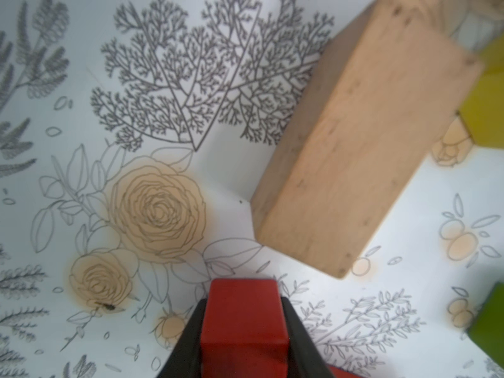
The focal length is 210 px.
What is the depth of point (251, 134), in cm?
7.8
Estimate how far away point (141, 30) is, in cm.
7.0
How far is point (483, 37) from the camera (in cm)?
7.1
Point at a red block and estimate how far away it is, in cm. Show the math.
Location: (244, 343)
Edge pixels: (202, 328), (286, 328)
Span in the image = 286 - 202 = 84 px
Physical span ~ 2.9 cm
Depth = focal length * physical span / span in the image = 210 * 2.9 / 84 = 7.2 cm
